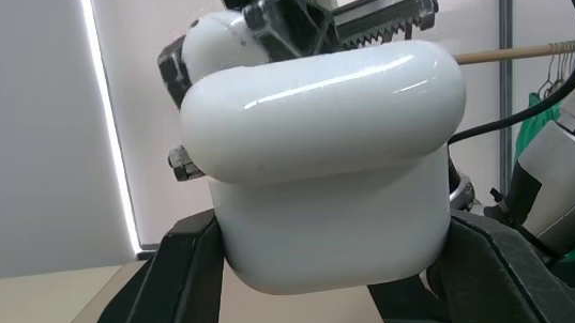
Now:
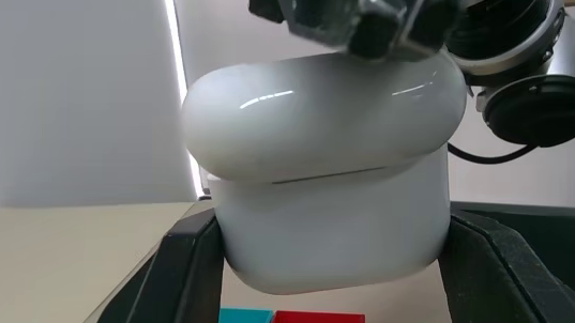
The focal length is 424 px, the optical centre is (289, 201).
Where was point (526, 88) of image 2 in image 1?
hidden
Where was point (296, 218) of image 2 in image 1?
moved
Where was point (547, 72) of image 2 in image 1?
hidden
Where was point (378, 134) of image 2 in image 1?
moved
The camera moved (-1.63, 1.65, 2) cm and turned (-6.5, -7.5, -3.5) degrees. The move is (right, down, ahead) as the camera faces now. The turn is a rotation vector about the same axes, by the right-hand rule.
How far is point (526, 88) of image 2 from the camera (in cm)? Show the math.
In image 1: hidden, so can't triangulate
Depth: about 26.3 cm
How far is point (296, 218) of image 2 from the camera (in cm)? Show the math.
In image 1: it moved, so can't triangulate
Depth: about 8.5 cm
